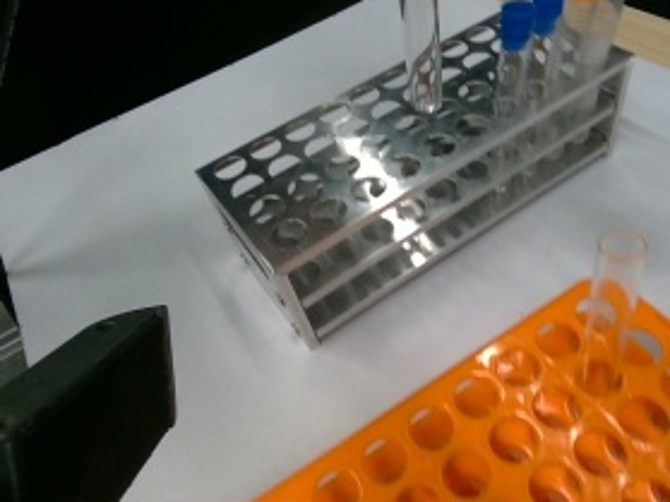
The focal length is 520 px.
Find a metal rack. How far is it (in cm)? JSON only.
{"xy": [371, 183], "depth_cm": 27.2}
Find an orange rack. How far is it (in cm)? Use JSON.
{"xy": [527, 469], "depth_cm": 19.2}
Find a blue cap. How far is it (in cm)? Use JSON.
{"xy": [517, 27], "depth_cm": 25.0}
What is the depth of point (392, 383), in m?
0.279
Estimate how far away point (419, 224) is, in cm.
28.9
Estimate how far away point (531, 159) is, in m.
0.309
